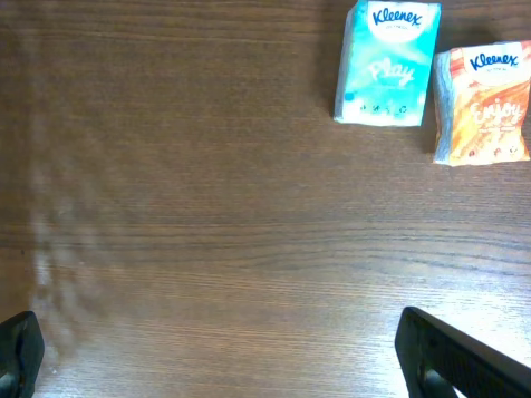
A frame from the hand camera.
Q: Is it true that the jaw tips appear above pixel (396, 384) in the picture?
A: yes
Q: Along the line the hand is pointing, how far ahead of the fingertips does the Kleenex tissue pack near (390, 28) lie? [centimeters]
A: 18
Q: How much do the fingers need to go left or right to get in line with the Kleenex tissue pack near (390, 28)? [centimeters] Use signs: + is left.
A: -11
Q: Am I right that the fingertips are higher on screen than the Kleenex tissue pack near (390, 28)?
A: no
